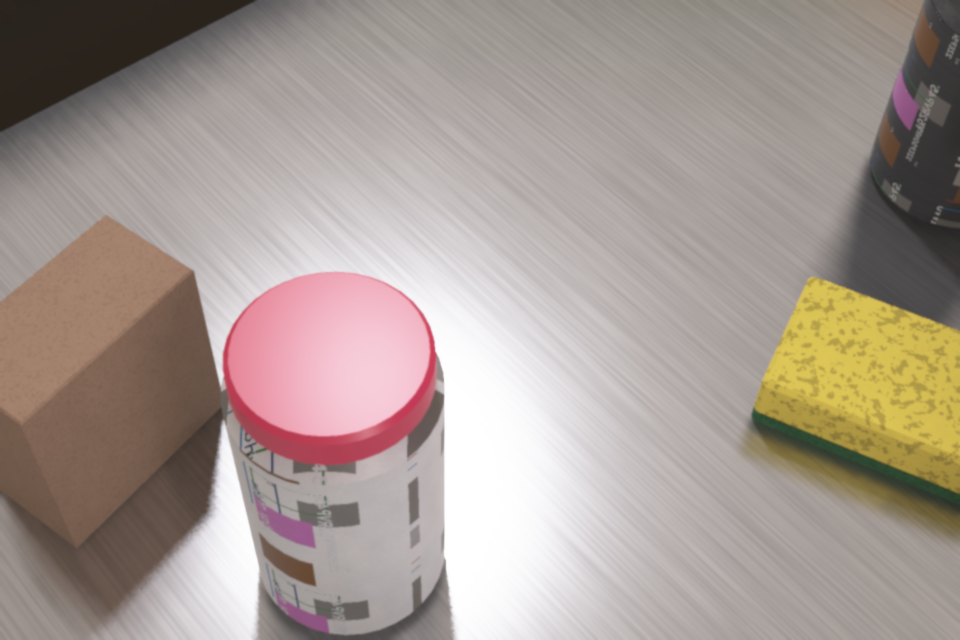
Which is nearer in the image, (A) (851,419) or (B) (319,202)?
(A) (851,419)

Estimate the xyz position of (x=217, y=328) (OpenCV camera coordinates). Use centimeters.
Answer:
(-11.3, 0.4, 59.2)

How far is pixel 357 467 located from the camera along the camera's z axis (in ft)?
1.36

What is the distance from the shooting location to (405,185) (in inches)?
25.35

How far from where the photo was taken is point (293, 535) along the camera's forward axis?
0.45m

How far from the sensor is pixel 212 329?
591 millimetres

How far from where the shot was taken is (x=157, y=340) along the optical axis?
501 millimetres

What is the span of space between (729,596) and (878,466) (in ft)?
0.28

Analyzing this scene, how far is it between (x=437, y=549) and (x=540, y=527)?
0.185 feet

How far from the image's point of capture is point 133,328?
1.588ft

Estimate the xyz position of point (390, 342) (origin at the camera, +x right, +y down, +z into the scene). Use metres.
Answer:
(-0.028, 0.007, 0.424)

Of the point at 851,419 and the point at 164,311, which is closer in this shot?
the point at 164,311

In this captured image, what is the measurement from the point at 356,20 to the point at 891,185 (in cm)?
28.2

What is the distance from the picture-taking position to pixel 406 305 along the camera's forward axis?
432mm

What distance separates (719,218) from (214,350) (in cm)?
23.7

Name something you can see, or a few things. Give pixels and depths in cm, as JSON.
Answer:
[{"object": "box", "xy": [99, 377], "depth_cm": 48.1}]

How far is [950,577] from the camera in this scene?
1.731 feet
